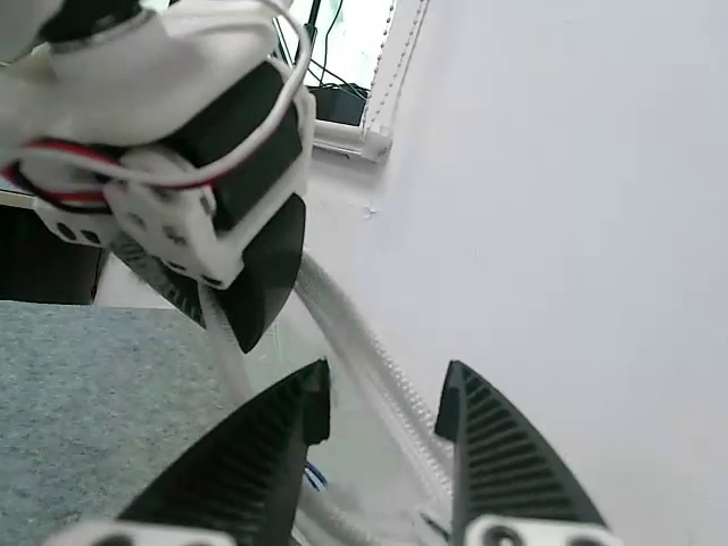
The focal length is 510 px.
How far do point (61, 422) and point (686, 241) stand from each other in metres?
0.436

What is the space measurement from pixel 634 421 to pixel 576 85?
28.1 centimetres

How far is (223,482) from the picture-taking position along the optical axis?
84 millimetres

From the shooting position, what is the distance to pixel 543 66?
18.55 inches

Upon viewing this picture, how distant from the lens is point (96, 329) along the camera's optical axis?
423mm

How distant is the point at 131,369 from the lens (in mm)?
386

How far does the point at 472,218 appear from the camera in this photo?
0.505m

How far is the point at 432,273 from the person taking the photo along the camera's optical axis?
20.67 inches

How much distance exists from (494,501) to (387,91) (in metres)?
0.577

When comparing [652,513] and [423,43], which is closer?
[652,513]

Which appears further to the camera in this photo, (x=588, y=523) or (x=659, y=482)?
(x=659, y=482)

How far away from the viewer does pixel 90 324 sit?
1.405 feet

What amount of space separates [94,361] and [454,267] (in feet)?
1.056

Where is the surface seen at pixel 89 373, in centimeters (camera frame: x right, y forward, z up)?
(-20.1, 36.4, -7.1)

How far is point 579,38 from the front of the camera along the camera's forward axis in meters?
0.450

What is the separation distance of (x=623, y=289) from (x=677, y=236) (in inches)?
2.12

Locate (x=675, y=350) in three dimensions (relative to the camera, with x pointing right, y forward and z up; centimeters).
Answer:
(21.5, 36.7, -5.5)

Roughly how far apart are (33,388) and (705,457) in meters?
0.445

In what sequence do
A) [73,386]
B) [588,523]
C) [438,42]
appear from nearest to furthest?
1. [588,523]
2. [73,386]
3. [438,42]

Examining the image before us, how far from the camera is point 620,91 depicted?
1.385 feet

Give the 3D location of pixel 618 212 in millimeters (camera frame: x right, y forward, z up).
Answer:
(196, 413, 49)

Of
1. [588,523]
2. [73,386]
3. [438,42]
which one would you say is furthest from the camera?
[438,42]
